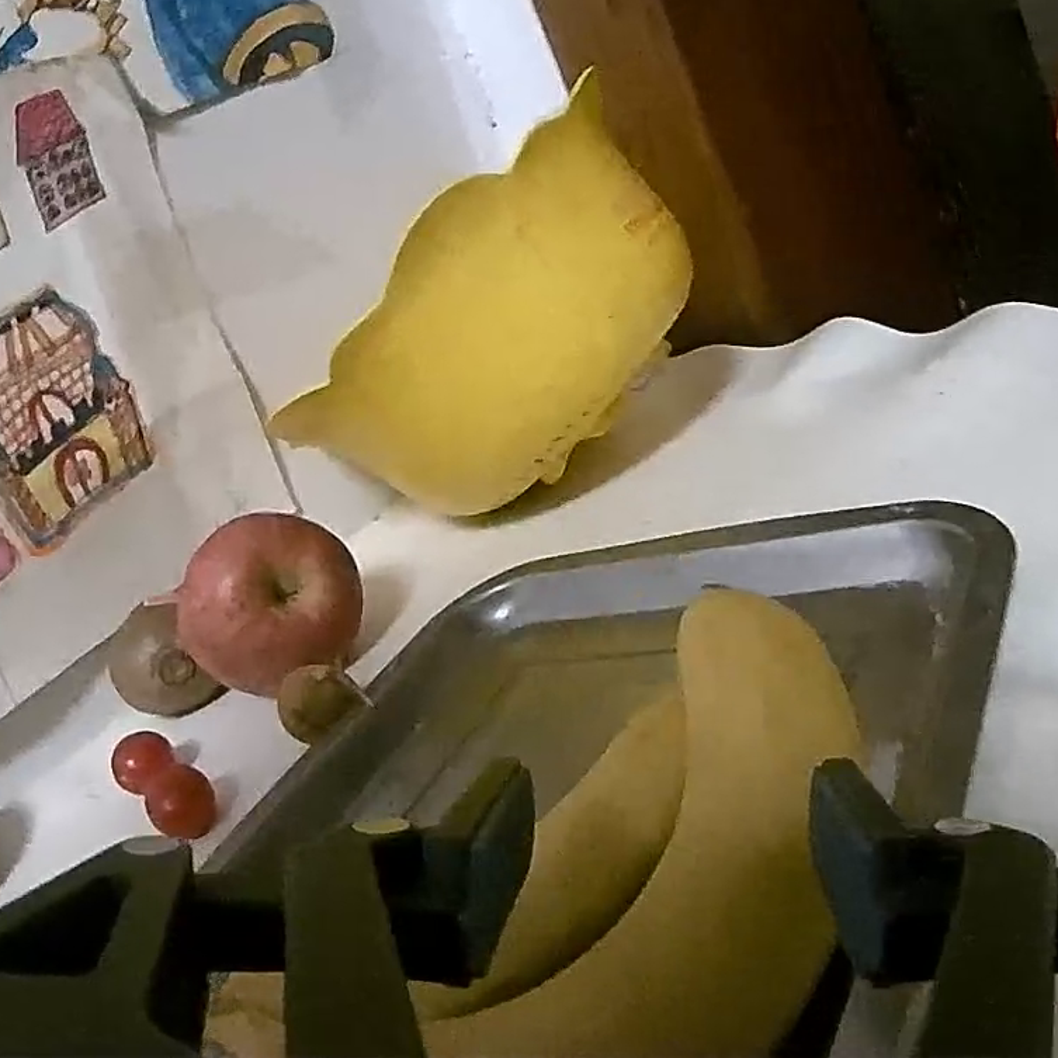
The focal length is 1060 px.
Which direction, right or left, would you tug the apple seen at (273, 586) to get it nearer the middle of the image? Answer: right
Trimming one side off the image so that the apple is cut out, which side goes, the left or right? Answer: left
